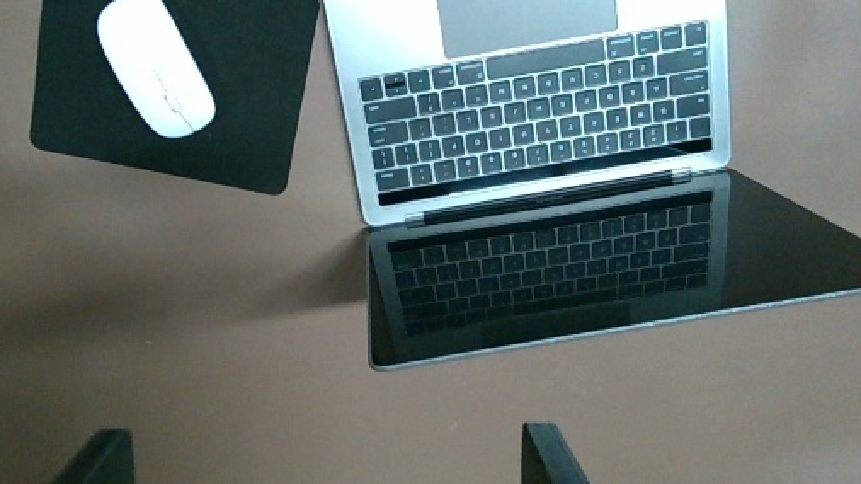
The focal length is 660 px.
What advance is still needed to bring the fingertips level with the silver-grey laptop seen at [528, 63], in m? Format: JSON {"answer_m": 0.357}
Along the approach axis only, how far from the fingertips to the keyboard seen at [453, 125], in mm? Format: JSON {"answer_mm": 363}
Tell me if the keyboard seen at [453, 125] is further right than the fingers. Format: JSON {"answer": true}
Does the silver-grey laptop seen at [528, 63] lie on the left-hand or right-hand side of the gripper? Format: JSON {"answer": "right"}
